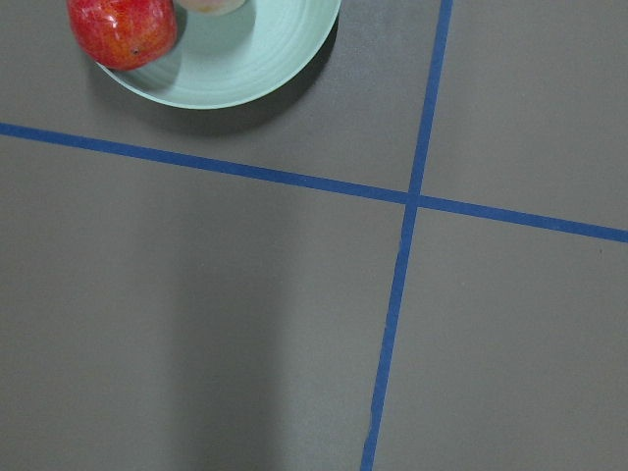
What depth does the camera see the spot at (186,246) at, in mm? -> 399
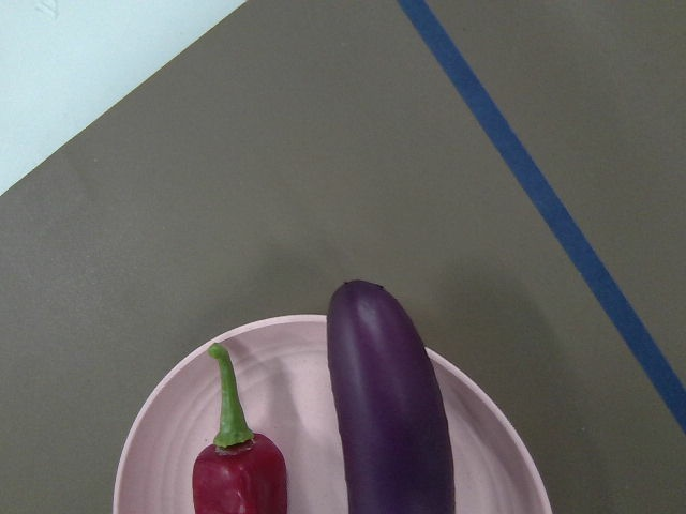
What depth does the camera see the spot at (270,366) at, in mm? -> 245
